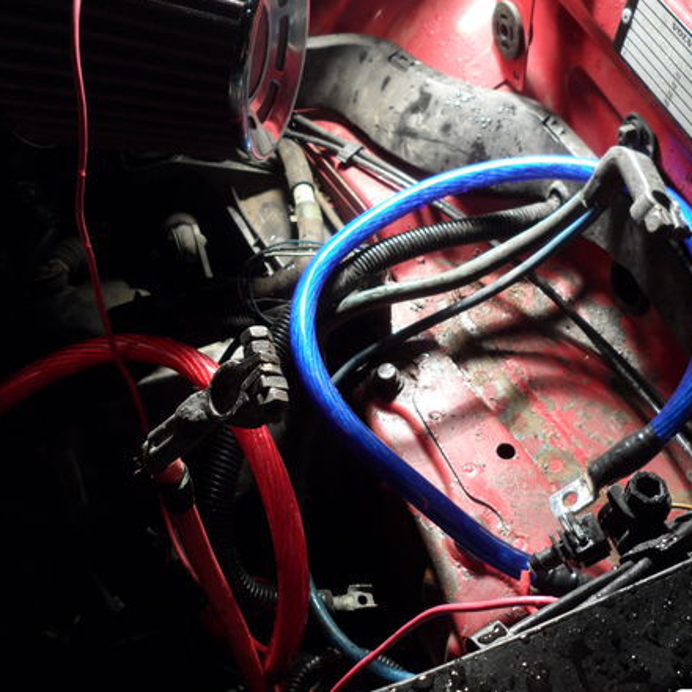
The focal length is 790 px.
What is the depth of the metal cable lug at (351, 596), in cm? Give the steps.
Edges: (324, 602), (374, 595)
True span: about 4.5 cm
Span in pixels = sqrt((374 - 324)^2 + (602 - 595)^2) = 50 px
Distance from the camera = focal length * true span / span in pixels = 790 * 4.5 / 50 = 71.1 cm
